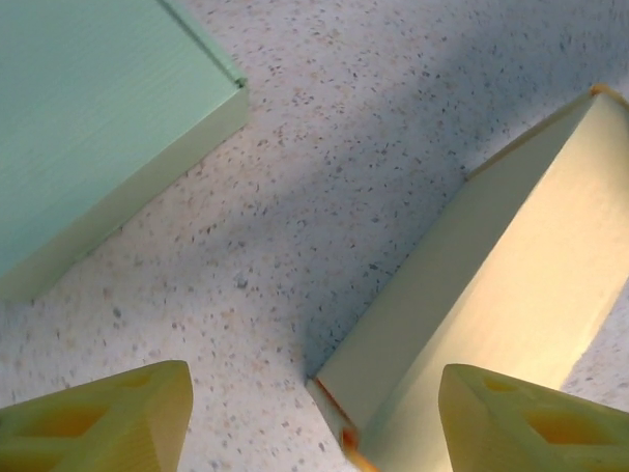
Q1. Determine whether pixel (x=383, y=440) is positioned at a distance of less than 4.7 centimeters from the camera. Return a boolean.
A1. False

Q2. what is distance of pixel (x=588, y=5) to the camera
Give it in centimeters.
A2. Around 27 centimeters

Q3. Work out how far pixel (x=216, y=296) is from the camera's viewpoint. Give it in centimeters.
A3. Around 21 centimeters

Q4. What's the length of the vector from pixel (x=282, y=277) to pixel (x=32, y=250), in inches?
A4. Around 4 inches

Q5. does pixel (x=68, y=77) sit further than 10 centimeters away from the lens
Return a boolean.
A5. True

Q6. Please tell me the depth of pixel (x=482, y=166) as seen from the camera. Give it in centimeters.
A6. Around 22 centimeters

